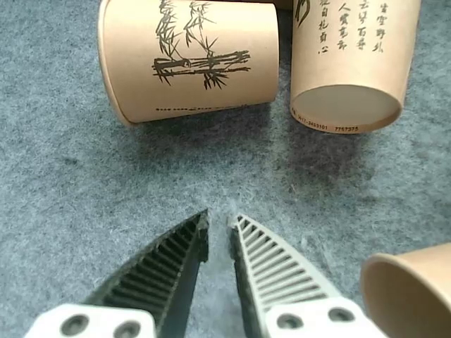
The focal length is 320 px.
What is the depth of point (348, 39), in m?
0.14
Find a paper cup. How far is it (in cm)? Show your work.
Pixel: (179, 58)
Endpoints: (100, 61), (277, 61)
Span in the image = 277 − 100 = 177 px
Actual span ≈ 8.7 cm
Depth = focal length × actual span ÷ span in the image = 320 × 8.7 ÷ 177 = 15.7 cm
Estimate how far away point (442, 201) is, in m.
0.16
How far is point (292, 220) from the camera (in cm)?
17.2
